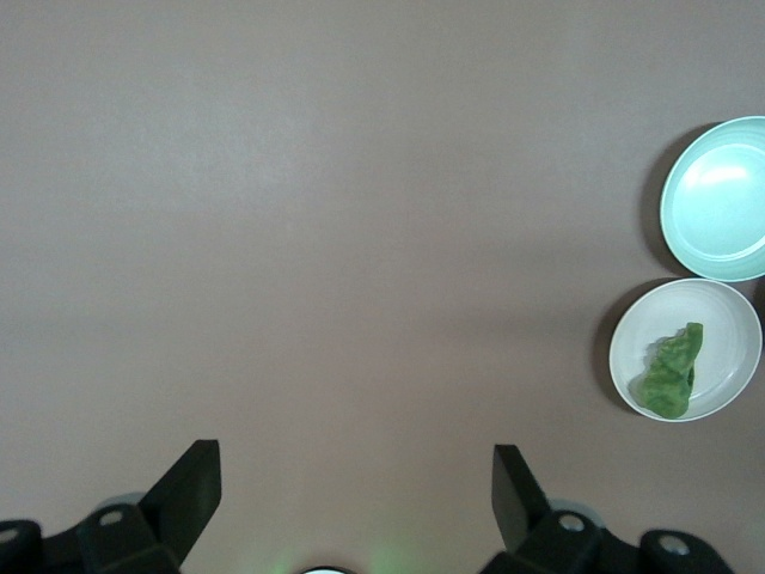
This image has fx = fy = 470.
Input: Toward the mint-green plate at [717, 197], how far does the beige plate at [732, 315] need to go in each camera direction: left/right, up/down, forward/back? (Unit: millimeters)
Output: left by 36; up by 148; back by 24
Input: For moving the mint-green plate at [717, 197] to the lettuce, state the direction in the image: up or down.
Output: down
Input: Which way should someone move the lettuce so it appears centred left-to-right in the photo, with the camera unchanged?
Output: left
